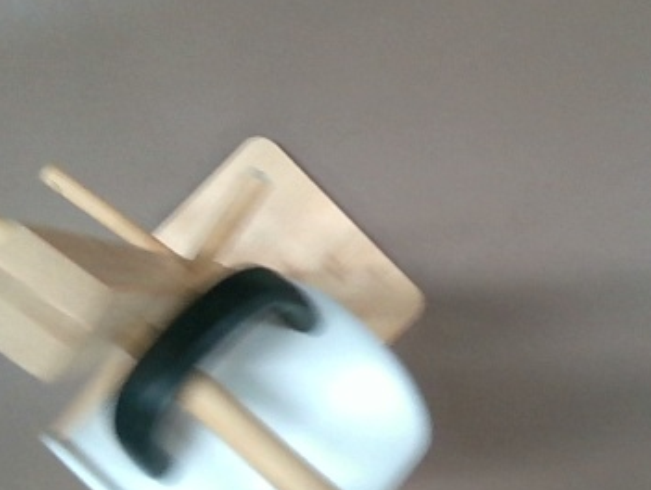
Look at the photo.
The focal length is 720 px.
sensor-to-surface at (416, 485) distance: 480 millimeters
sensor-to-surface at (4, 474) distance: 500 millimeters
sensor-to-surface at (596, 160) distance: 492 millimeters
sensor-to-surface at (36, 403) distance: 503 millimeters
sensor-to-surface at (58, 357) distance: 162 millimeters
